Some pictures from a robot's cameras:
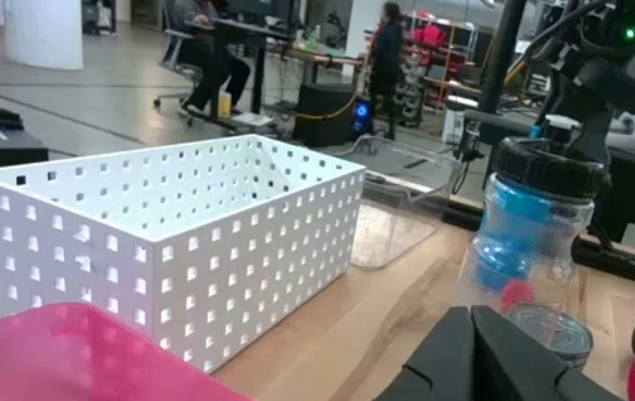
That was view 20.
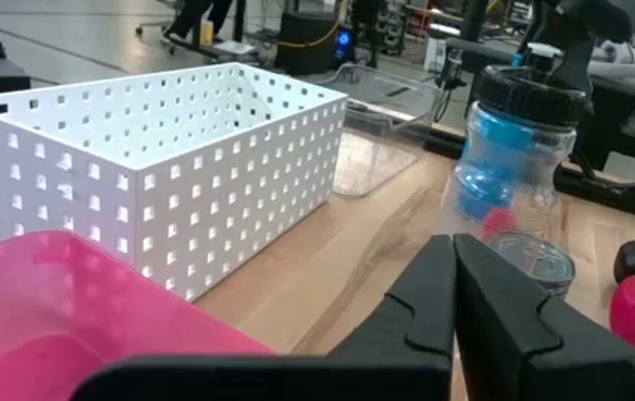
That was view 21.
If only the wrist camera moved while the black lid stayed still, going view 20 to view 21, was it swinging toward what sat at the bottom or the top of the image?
the bottom
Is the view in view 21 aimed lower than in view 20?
yes
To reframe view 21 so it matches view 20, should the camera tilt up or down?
up
